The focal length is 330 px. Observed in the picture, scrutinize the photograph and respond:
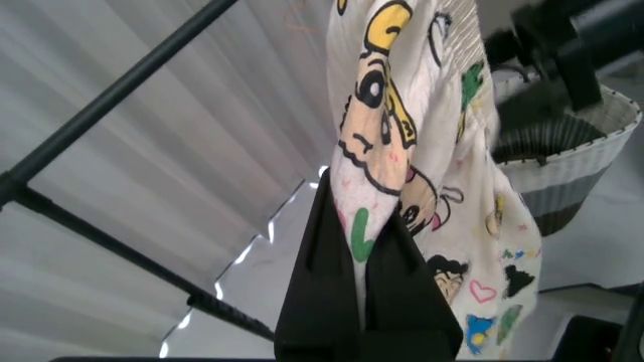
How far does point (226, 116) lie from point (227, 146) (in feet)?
0.414

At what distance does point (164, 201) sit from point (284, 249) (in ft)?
1.944

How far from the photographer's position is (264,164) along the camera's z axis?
149.0 cm

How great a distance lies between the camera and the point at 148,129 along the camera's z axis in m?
1.098

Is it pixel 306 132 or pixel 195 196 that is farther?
pixel 306 132

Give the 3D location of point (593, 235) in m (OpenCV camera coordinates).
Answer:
(0.909, 0.173, 1.068)

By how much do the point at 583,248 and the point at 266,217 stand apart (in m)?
1.255

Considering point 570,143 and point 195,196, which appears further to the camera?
point 195,196

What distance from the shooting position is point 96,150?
3.348 ft

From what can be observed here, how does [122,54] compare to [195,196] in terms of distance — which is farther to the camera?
[195,196]

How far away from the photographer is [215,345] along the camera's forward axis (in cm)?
143.4

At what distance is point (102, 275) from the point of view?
1.205m

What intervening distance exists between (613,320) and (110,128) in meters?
1.424

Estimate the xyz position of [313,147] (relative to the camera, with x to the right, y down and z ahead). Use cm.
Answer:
(-2.2, -17.9, 164.4)

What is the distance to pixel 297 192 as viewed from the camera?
66.90 inches

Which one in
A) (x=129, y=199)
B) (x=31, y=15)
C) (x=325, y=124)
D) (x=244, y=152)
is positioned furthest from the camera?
(x=325, y=124)

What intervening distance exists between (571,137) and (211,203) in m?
1.332

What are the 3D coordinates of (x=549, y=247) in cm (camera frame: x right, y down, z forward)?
(77.9, 21.7, 108.7)

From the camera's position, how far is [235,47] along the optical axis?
119.4 cm

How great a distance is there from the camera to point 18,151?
2.951ft

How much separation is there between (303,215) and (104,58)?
1035mm

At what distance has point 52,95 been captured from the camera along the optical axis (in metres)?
0.898

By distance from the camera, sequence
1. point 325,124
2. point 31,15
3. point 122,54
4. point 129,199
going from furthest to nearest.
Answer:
point 325,124 > point 129,199 > point 122,54 > point 31,15
